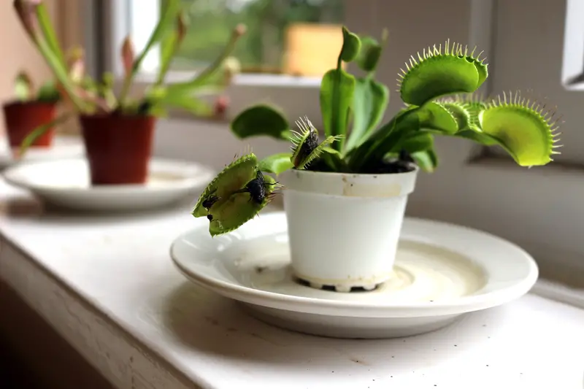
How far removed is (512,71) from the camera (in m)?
0.51

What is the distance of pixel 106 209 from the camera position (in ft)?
2.14

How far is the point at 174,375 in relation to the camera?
0.30 metres

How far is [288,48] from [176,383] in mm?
770

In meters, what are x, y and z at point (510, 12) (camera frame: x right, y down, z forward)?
(0.18, -0.15, 0.51)

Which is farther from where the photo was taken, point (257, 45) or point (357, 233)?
point (257, 45)

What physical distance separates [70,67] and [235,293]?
27.7 inches

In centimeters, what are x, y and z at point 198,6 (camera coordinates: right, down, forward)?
(-17, -34, 110)

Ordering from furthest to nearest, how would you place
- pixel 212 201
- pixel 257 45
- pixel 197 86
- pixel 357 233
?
pixel 257 45 > pixel 197 86 > pixel 357 233 > pixel 212 201

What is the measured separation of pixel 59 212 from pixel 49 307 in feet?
0.71

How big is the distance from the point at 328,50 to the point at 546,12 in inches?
17.5

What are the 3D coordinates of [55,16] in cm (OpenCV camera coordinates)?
(-49, -37, 124)

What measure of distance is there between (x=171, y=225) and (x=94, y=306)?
9.0 inches

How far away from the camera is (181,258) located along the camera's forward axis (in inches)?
15.0

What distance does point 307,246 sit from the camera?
0.38m

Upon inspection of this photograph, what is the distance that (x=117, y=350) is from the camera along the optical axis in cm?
36

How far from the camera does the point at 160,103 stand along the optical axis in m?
0.70

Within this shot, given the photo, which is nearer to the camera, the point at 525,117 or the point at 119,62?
the point at 525,117

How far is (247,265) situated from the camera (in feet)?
1.44

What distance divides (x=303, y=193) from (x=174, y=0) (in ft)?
1.17

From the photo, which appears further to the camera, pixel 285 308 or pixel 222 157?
pixel 222 157

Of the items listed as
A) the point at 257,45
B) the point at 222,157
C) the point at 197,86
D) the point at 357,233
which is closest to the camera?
the point at 357,233

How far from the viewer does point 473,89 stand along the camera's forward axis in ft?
1.04
